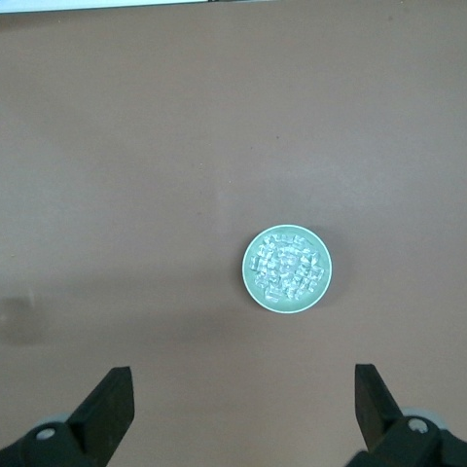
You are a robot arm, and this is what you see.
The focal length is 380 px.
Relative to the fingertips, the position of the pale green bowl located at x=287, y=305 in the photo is higher.
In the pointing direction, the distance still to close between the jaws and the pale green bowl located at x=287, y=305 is 416 mm.
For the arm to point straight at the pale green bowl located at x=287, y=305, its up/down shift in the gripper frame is 100 mm down.
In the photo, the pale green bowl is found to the right of the gripper.
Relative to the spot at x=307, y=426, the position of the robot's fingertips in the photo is higher.
